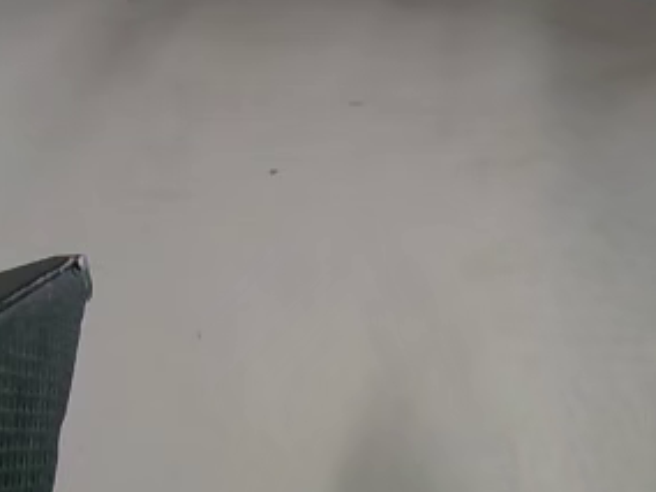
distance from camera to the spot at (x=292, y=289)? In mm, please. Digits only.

184

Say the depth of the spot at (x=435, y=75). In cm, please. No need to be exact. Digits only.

25

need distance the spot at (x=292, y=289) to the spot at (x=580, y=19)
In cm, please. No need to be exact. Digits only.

15

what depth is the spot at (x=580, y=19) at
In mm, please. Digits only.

276

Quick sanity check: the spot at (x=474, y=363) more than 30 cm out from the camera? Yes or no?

no

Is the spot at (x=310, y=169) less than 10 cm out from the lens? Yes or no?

no

